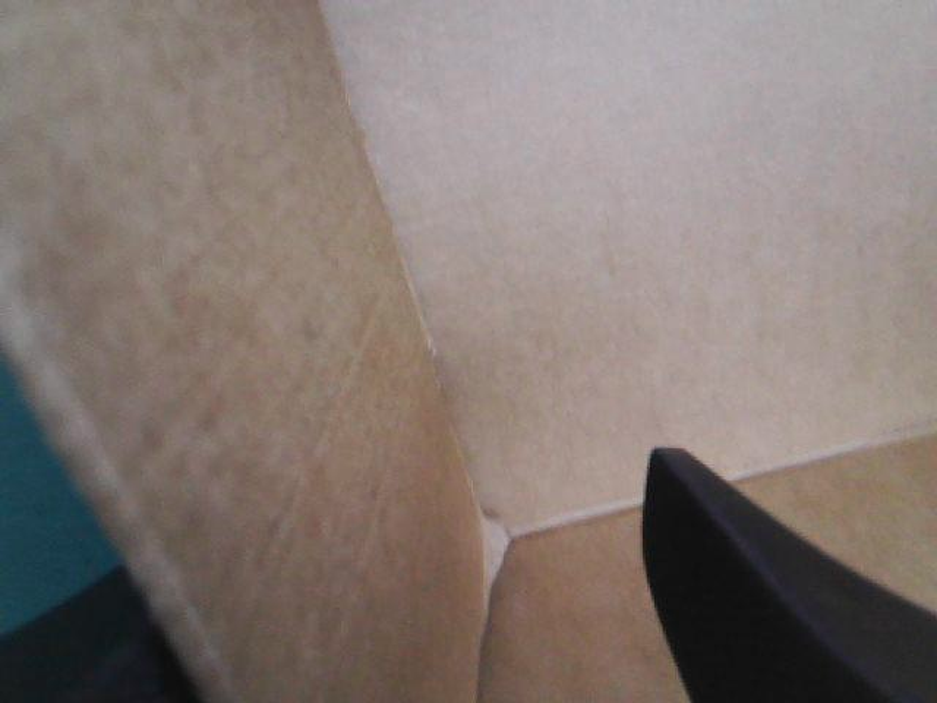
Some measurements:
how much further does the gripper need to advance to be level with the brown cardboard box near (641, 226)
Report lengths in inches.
3.5 inches
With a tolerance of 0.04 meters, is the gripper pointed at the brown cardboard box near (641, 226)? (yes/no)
No
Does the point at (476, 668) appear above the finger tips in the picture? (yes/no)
No
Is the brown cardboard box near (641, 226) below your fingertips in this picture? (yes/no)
No
